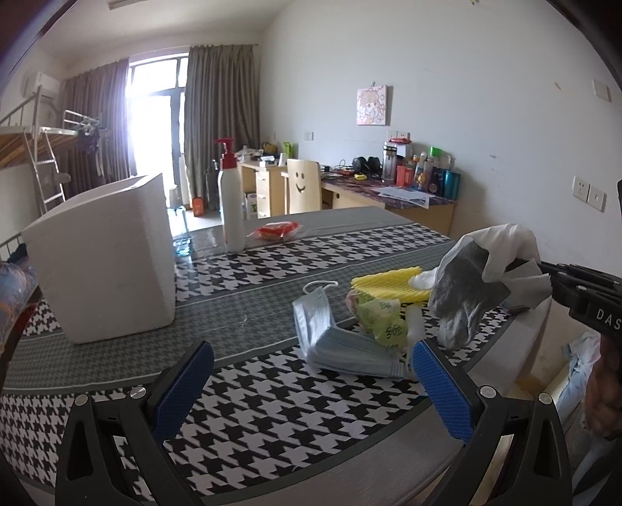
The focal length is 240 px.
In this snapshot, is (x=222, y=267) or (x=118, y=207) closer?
(x=118, y=207)

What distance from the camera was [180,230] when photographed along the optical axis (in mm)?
366

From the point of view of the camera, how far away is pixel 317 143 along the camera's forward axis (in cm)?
194.2

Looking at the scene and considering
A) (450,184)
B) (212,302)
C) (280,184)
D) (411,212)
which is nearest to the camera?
(212,302)

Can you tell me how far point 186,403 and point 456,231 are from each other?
1.28 meters

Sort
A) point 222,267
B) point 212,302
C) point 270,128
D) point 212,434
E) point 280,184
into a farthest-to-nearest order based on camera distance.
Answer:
point 270,128
point 280,184
point 222,267
point 212,302
point 212,434

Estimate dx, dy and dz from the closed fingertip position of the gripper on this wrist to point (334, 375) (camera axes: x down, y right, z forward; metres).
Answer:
(0.055, 0.019, 0.062)

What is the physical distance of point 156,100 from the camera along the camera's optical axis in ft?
7.30

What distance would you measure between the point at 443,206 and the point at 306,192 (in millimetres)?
672

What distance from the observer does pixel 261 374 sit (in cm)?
18.9

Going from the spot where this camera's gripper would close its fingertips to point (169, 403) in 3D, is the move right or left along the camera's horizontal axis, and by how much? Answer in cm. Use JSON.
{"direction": "left", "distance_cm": 4.8}

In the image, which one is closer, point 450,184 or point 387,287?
point 387,287

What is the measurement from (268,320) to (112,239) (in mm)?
180

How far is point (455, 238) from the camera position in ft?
3.51

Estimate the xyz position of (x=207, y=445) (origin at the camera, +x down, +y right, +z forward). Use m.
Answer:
(0.125, -0.076, 0.126)

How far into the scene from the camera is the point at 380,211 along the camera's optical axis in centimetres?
64.4

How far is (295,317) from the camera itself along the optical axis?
248mm

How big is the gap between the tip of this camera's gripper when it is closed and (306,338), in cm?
8.4

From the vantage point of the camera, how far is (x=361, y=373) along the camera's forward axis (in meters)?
0.19

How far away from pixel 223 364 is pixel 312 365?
80mm

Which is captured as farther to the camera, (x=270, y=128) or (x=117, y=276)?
(x=270, y=128)

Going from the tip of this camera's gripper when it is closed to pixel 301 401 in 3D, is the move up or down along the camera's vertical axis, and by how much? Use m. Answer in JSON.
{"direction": "down", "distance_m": 0.068}

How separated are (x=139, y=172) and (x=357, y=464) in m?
3.90

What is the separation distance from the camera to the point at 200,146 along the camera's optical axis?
2804 mm

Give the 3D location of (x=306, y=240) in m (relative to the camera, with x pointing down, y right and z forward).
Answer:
(-0.056, -0.010, 0.439)

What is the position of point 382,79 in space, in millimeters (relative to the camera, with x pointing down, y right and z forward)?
(-1225, 445, 1117)

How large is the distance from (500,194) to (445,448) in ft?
3.63
